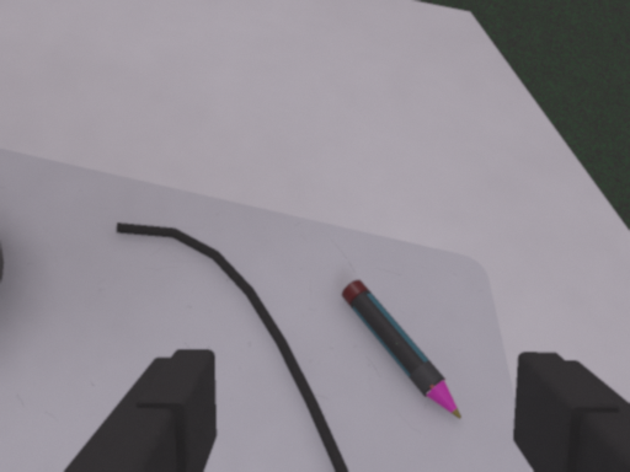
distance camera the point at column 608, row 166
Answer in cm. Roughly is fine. 232 centimetres
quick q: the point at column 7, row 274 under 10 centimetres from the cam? No
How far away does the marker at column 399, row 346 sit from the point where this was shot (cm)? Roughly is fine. 29 centimetres
